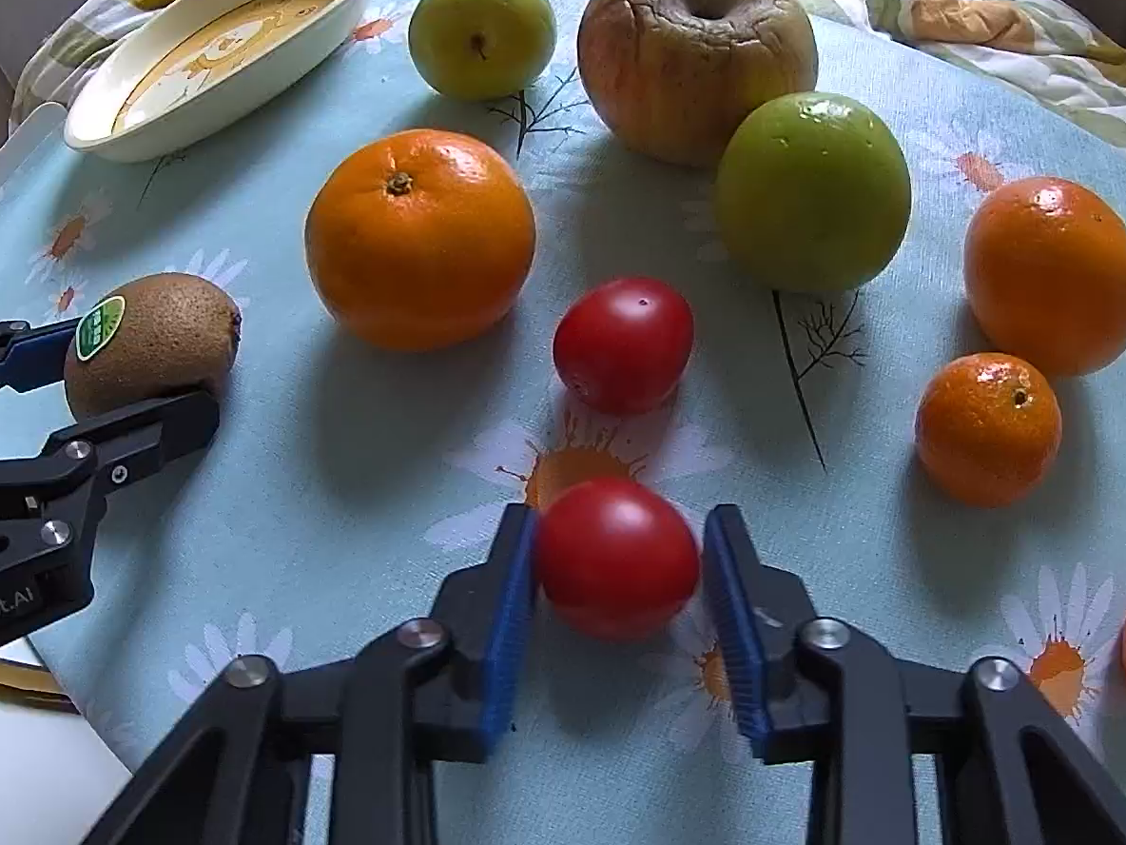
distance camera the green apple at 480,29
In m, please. About 0.167 m
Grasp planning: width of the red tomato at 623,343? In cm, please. About 2.9 cm
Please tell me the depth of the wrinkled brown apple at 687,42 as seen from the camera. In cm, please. About 13.3 cm
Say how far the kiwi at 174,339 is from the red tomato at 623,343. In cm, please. About 11.9 cm
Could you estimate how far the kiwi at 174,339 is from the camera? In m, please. About 0.122 m
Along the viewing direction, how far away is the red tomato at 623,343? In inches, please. About 4.9 in
